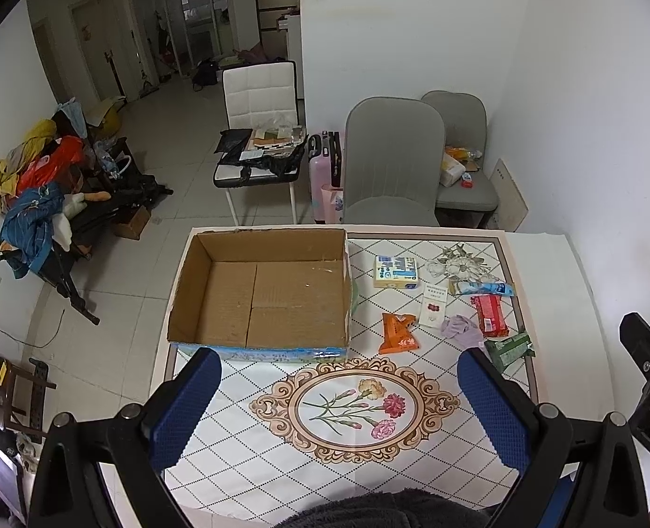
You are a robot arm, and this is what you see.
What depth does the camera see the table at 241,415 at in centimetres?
48.7
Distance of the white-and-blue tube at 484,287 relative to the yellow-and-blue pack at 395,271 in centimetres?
22.1
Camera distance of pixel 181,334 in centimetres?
50.8
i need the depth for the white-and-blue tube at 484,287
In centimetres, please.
59.2
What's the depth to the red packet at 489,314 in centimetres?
55.5
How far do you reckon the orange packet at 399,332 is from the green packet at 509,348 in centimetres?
25.1
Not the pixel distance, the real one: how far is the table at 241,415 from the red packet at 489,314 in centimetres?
56.0
